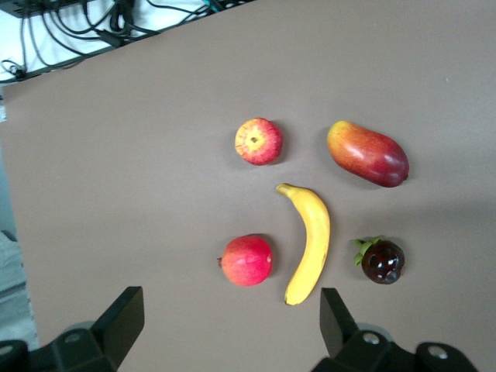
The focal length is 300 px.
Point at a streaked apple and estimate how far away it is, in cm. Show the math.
Location: (258, 141)
Edge pixels: (235, 141), (282, 141)
Size in pixels = 282 - 235 = 47 px
Physical size ≈ 6.8 cm
Depth = focal length × physical size / size in pixels = 300 × 6.8 / 47 = 43.4 cm
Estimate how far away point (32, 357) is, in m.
0.100
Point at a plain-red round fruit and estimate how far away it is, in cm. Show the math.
Location: (246, 260)
Edge pixels: (219, 260), (272, 260)
Size in pixels = 272 - 219 = 53 px
Physical size ≈ 8.0 cm
Depth = focal length × physical size / size in pixels = 300 × 8.0 / 53 = 45.3 cm
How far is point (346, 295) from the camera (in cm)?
47.0
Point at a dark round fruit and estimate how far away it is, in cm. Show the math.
Location: (381, 260)
Edge pixels: (373, 281), (393, 242)
Size in pixels = √((393 - 373)² + (281 - 242)²) = 44 px
Physical size ≈ 6.0 cm
Depth = focal length × physical size / size in pixels = 300 × 6.0 / 44 = 40.9 cm
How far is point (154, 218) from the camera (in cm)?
55.2
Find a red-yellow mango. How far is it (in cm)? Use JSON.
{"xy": [368, 153], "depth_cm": 39.3}
